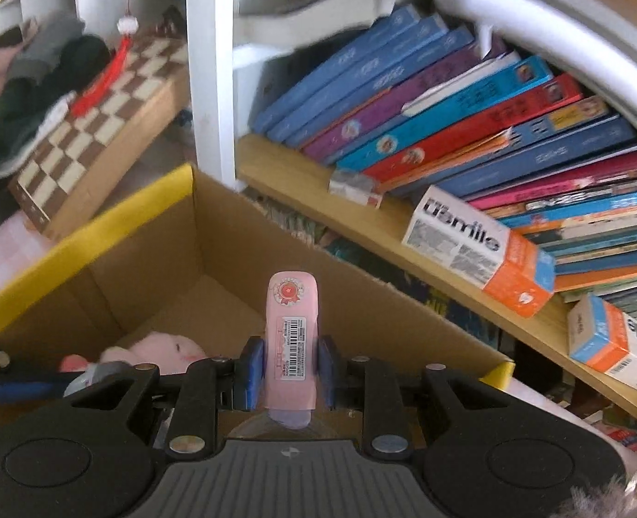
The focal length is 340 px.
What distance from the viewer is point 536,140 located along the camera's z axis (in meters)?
0.236

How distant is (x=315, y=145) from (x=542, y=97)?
23.7 centimetres

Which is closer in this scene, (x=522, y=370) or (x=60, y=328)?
(x=60, y=328)

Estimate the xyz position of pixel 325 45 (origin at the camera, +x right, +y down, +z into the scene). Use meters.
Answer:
(0.011, -0.218, 0.306)

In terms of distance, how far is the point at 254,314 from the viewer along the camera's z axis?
0.286 meters

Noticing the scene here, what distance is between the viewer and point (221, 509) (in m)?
0.038

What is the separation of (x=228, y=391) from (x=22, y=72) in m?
0.508

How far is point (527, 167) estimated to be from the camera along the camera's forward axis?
0.831ft

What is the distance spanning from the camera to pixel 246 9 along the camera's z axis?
11.13 inches

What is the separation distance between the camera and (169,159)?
1.392 ft

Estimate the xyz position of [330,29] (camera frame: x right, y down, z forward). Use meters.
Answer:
(0.014, -0.183, 0.233)

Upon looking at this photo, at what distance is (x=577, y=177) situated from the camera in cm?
22.6

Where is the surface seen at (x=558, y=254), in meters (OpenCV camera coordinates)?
(0.237, -0.005, 0.279)

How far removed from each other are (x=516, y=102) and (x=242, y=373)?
279 mm

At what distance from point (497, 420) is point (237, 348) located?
232 millimetres

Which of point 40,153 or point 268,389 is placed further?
point 40,153

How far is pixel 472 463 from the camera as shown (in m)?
0.049

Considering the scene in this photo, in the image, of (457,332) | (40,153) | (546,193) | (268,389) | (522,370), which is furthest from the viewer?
(522,370)

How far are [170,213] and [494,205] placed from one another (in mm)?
278

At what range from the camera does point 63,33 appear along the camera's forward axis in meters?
0.322

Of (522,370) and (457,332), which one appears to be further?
(522,370)

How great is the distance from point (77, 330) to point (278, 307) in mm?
163

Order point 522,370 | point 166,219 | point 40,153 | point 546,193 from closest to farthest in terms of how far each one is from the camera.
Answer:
point 166,219, point 546,193, point 40,153, point 522,370
